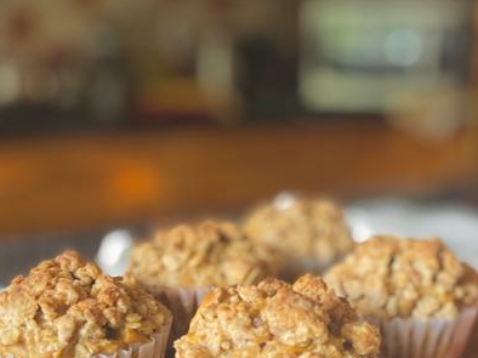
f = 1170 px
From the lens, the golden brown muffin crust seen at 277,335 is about 16.4 inches away.
